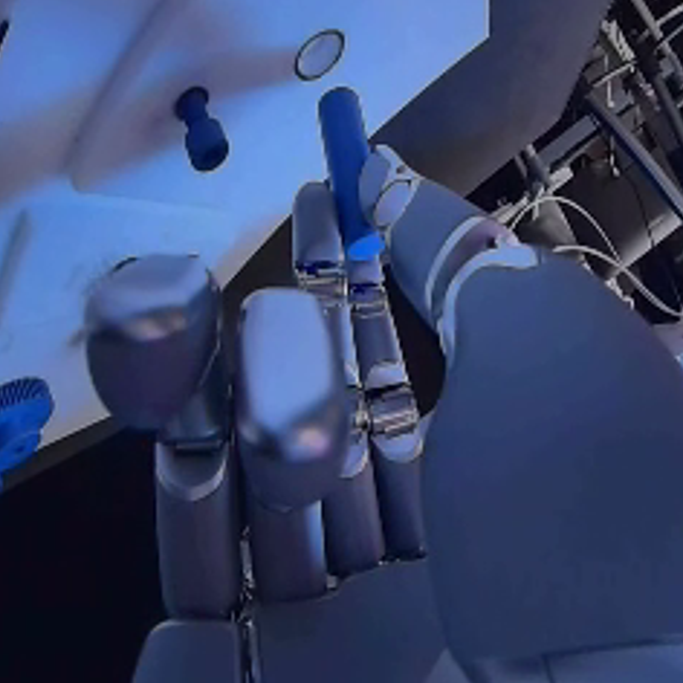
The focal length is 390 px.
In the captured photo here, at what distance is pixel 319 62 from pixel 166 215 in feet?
0.27

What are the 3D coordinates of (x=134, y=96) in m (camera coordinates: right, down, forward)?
(-0.066, -0.057, 0.104)

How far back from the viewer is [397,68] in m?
0.18

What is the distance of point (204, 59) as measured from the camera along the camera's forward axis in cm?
10.8

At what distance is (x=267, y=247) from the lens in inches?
11.25

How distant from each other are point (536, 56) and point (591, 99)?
300 millimetres

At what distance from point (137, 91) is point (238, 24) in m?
0.03

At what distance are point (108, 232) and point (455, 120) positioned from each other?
0.881 feet

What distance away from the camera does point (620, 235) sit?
47.22 inches

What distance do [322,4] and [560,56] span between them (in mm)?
300

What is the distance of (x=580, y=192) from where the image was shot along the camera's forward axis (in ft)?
4.07

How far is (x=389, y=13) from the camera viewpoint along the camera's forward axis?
139 millimetres

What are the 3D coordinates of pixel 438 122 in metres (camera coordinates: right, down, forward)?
(0.071, -0.139, 0.281)

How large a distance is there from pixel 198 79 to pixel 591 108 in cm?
58.8

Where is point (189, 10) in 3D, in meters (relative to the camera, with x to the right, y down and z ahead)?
(-0.046, -0.070, 0.091)

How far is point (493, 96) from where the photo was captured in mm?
298

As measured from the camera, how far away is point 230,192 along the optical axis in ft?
0.61

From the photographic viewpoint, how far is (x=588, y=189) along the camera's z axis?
121.5 centimetres
